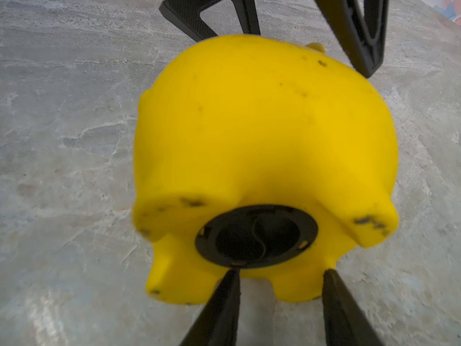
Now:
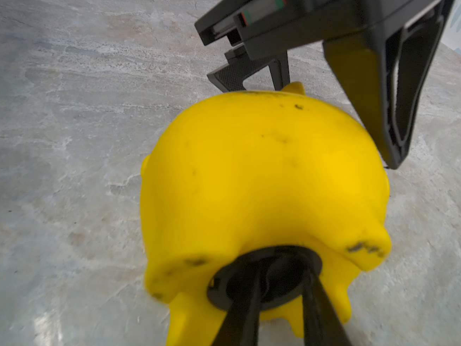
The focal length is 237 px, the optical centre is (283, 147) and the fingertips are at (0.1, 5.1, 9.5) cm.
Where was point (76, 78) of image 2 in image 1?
[20, 34]
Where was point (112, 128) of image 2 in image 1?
[63, 83]
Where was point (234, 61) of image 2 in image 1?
out of view
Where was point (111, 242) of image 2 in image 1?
[65, 192]
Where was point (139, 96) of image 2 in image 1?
[94, 52]
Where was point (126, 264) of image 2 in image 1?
[82, 211]
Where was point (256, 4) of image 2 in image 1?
out of view
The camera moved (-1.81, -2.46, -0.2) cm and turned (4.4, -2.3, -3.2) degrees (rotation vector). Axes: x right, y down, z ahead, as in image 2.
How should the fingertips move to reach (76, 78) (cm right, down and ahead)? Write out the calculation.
In image 1: (20, 34)
Lens distortion: small
With the camera's turn undone = (20, 34) rotated by (-4.4, 2.3, 3.2) degrees = (54, 47)
Disparity in y = 47 − 78 = -31 px
Pixels from centre = 47 − 147 = -100 px
Depth = (focal length × move down − pixels from centre × move ahead) ÷ disparity = (237 × (-2.46) − (-100) × (-0.2)) ÷ (-31) = (-583.02 − 20) ÷ (-31) = -603.02 ÷ (-31) = 19.5 cm
Right of the camera ≈ -17.1 cm
Down from the camera ≈ -5.3 cm
From the fingertips = (right, down, depth) − fingertips = (-17.1, -5.3, 19.5) − (0.1, 5.1, 9.5) = (-17.2, -10.4, 10.0) cm
Between the fingers? no
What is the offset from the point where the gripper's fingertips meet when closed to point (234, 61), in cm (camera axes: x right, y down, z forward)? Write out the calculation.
In image 1: out of view, so can't triangulate
Depth by eye ≈ 16.6 cm
Right of the camera ≈ -3.5 cm
Down from the camera ≈ -5.6 cm
From the fingertips = (right, down, depth) − fingertips = (-3.5, -5.6, 16.6) − (0.1, 5.1, 9.5) = (-3.6, -10.7, 7.1) cm
Between the fingers? no
